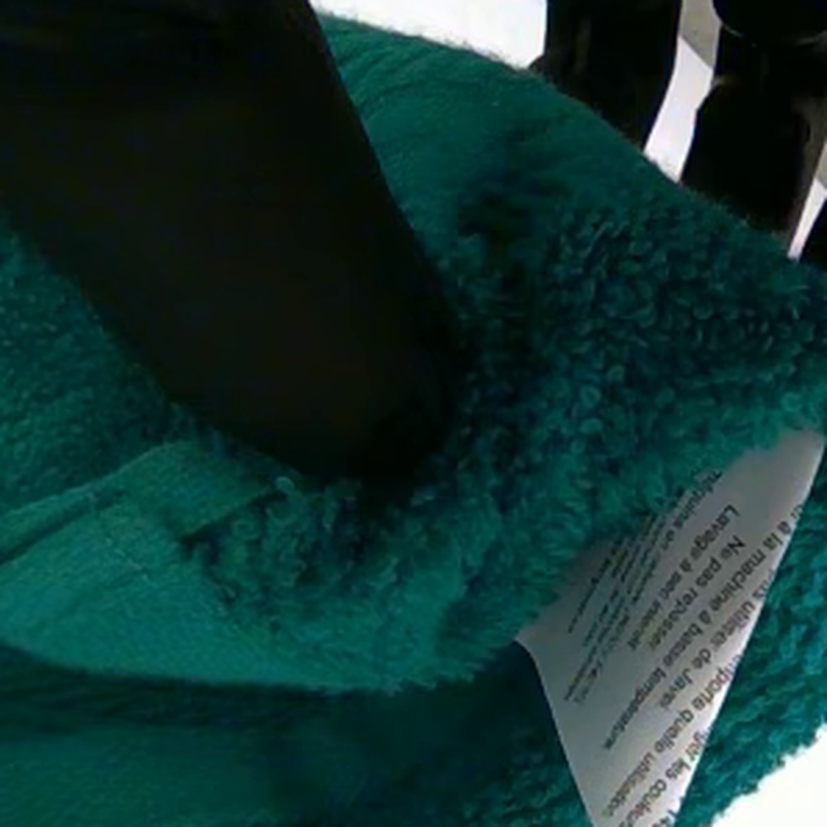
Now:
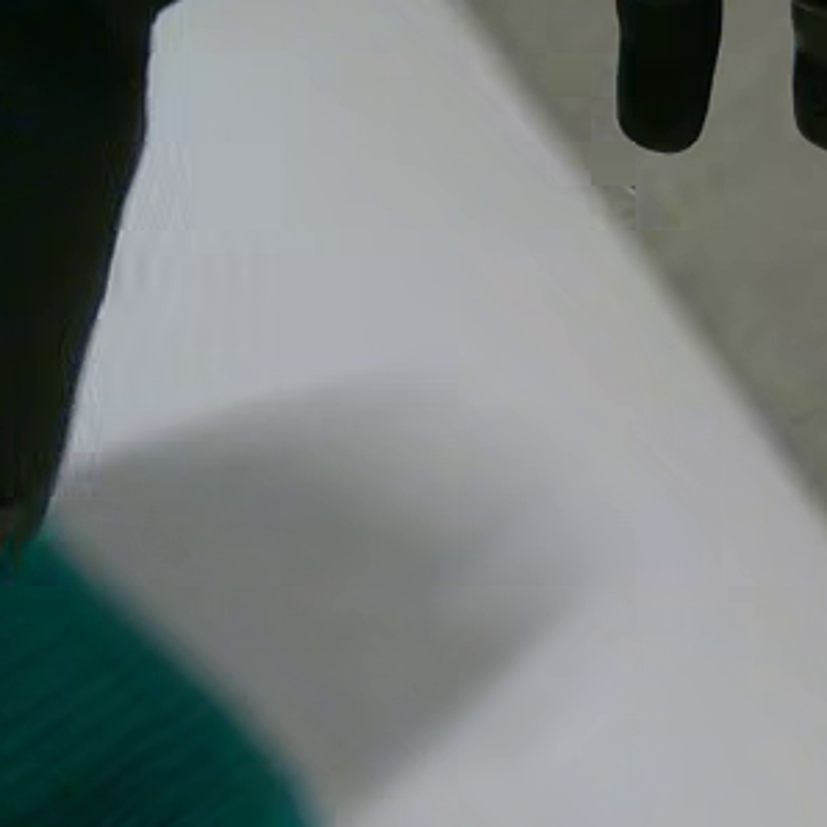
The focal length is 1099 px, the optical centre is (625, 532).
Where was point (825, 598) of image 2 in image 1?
out of view
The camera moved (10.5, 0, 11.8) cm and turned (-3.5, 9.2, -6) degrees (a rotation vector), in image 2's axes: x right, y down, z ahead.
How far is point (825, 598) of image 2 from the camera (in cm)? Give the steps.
In image 1: out of view, so can't triangulate
Depth by eye: about 50.3 cm
